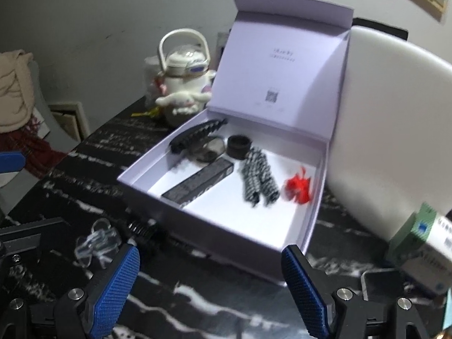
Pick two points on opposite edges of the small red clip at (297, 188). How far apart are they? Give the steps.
Physical span ≈ 4.2 cm
Edges: (297, 173), (298, 203)
Apparent span = √((298 − 297)² + (203 − 173)²) = 30 px
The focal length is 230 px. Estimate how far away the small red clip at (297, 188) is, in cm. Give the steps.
Distance = focal length × physical span / apparent span = 230 × 4.2 / 30 = 32.2 cm
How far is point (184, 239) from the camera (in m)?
0.261
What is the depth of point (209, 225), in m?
0.217
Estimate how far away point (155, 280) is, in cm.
22.5
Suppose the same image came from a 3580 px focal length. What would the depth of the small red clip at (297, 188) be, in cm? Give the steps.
Distance = focal length × physical span / apparent span = 3580 × 4.2 / 30 = 501.2 cm
